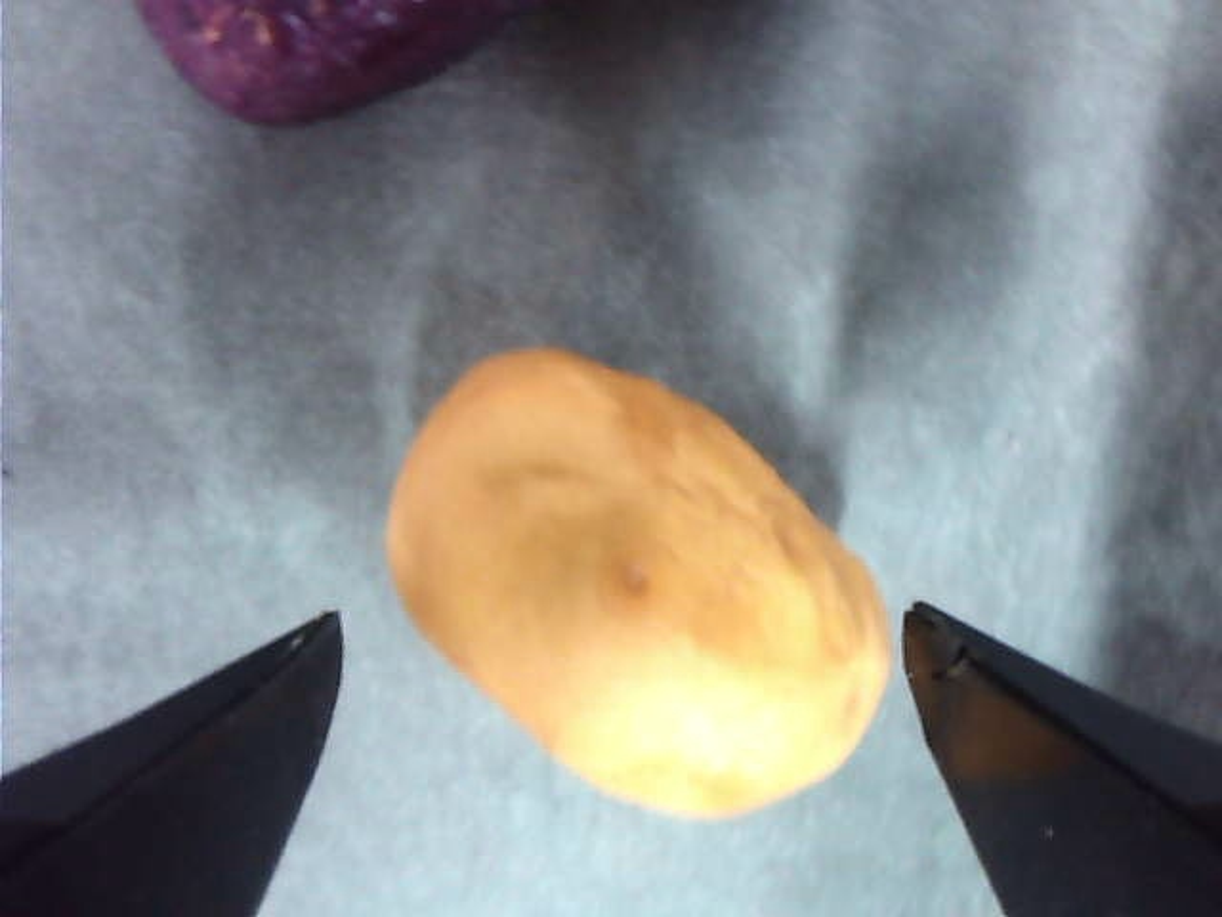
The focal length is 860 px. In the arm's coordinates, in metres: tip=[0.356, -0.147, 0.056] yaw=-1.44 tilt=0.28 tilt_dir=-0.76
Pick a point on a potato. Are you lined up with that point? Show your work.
Potato: pixel (640, 583)
Going straight down, the gripper lands at: (625, 635)
Error right in the image ≈ -0.001 m
Error up in the image ≈ 0.011 m
Image right, in the arm's axes = (cos(yaw), sin(yaw)) = (cos(-1.44), sin(-1.44)) = (0.130, -0.991)
Image up, in the arm's axes = (-sin(yaw), cos(yaw)) = (0.991, 0.130)
Move = error right × image right + error up × image up = -0.001 × (0.130, -0.991) + 0.011 × (0.991, 0.130) = (0.011, 0.002) m
New position = tip + move = (0.356, -0.147) + (0.011, 0.002) = (0.367, -0.145) m
Distance to move = √(0.011² + 0.002²) = 0.011 m
Lined up (within 0.02 m)? 0.011 < 0.02, so yes
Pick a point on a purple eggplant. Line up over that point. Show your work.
Purple eggplant: pixel (308, 46)
Going straight down, the gripper lands at: (625, 635)
Error right in the image ≈ -0.042 m
Error up in the image ≈ 0.084 m
Image right, in the arm's axes = (cos(yaw), sin(yaw)) = (cos(-1.44), sin(-1.44)) = (0.130, -0.991)
Image up, in the arm's axes = (-sin(yaw), cos(yaw)) = (0.991, 0.130)
Move = error right × image right + error up × image up = -0.042 × (0.130, -0.991) + 0.084 × (0.991, 0.130) = (0.078, 0.053) m
New position = tip + move = (0.356, -0.147) + (0.078, 0.053) = (0.434, -0.094) m
Distance to move = √(0.078² + 0.053²) = 0.094 m
Lined up before moving (within 0.02 m)? 0.094 ≥ 0.02, so no
